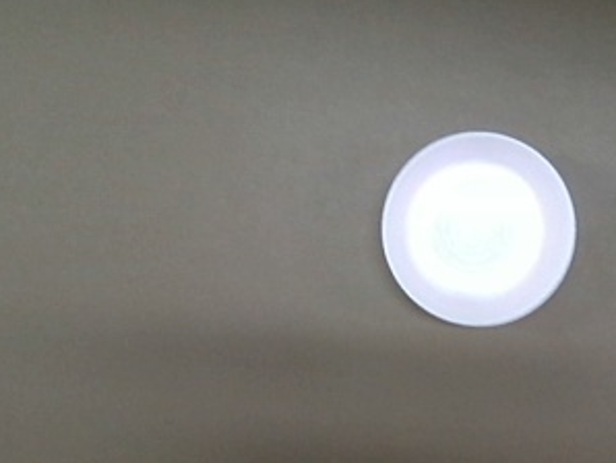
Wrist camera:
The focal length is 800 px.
distance from camera to the pink bowl at (478, 230) (centimetres)? Round it. -> Seen from the camera, the pink bowl at (478, 230) lies at a depth of 53 centimeters.
What's the z-distance of the spot at (395, 201) from the camera (centimetres)? Round it. -> The distance between the camera and the spot at (395, 201) comes out to 53 centimeters.
Say how far the spot at (104, 228) is from the pink bowl at (478, 230). [centimetres] Round it. -> A straight line from the spot at (104, 228) to the pink bowl at (478, 230) would be 25 centimeters long.
camera to the spot at (278, 234) distance pls
[centimetres] Round it. -> From where the picture was taken, the spot at (278, 234) is about 55 centimeters away.
How far would I have to move to get from the spot at (278, 234) to the spot at (395, 201) in a straight line (centimetres)? Round it. -> The straight-line distance between the spot at (278, 234) and the spot at (395, 201) is 8 centimeters.
